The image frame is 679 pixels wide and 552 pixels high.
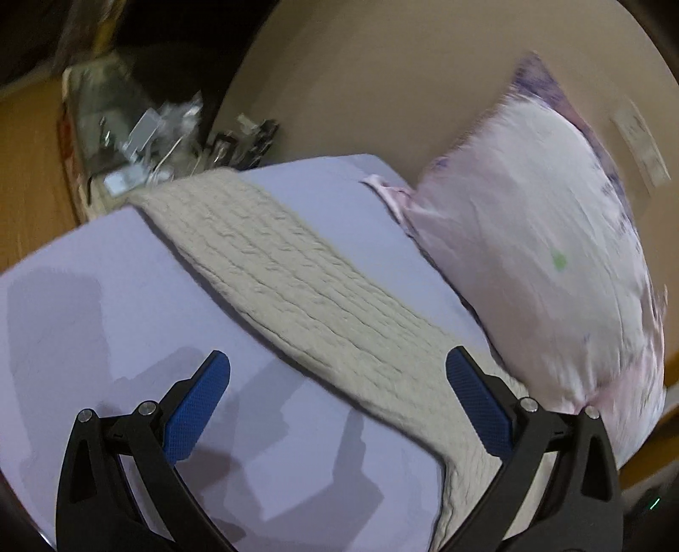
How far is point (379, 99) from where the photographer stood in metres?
0.426

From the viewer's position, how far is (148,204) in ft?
0.430

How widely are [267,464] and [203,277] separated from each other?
10.9cm

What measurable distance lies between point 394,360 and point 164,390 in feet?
0.497

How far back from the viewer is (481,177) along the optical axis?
0.895 ft

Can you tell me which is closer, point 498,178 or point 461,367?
point 461,367

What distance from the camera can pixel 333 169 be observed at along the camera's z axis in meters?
0.304

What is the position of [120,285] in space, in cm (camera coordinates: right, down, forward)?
(-11.6, 0.5, 10.4)

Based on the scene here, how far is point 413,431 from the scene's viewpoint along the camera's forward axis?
158mm

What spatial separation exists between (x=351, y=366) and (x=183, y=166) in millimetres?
586

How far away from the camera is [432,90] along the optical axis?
1.223ft

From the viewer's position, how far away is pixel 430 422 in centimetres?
17.0

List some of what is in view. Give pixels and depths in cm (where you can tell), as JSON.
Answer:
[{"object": "lilac bed sheet", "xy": [106, 289]}, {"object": "pink-white floral pillow", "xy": [539, 246], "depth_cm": 25.0}]

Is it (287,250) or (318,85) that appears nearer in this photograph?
(287,250)

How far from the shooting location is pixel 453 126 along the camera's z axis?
15.32 inches

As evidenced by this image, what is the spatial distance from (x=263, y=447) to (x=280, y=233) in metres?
0.140

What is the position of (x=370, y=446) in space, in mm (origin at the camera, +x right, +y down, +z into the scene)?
(21, 107, 140)

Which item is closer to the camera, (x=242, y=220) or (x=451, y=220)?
(x=242, y=220)
